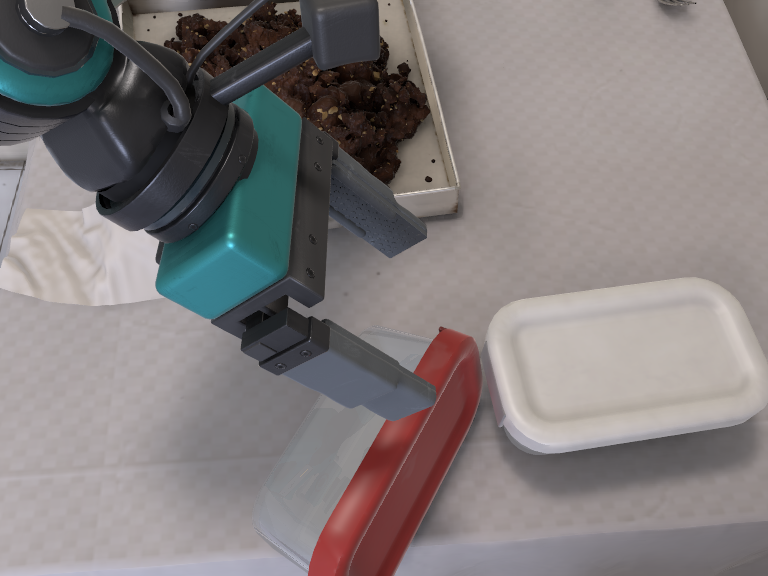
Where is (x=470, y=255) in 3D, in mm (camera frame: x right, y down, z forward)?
(67, -25, 560)

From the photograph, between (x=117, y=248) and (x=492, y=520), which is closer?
(x=492, y=520)

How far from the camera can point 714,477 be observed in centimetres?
48.0

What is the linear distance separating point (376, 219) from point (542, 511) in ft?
0.730

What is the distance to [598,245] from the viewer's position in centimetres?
56.8

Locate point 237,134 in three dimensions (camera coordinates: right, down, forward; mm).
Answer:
(-56, -59, 278)

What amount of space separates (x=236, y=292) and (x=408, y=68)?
0.416m

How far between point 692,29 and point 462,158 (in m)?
0.280

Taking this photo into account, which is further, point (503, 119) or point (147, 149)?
point (503, 119)

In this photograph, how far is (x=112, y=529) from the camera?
45.4 cm

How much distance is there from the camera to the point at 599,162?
60.9cm

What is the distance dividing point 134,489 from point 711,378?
0.369 m

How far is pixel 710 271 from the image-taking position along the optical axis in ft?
1.834

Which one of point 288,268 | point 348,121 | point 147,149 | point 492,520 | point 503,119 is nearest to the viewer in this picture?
point 147,149

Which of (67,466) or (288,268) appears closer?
(288,268)

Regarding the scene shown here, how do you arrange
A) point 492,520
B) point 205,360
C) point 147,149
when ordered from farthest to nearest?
point 205,360 > point 492,520 > point 147,149

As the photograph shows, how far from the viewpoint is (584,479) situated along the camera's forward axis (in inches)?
18.79

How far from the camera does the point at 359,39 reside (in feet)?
0.841

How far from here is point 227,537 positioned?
45.3cm

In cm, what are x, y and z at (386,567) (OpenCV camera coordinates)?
(0.1, 16.6, 43.0)

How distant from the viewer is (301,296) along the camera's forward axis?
0.288 metres

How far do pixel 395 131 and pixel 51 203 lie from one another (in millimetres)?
279

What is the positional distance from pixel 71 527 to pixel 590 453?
0.337m
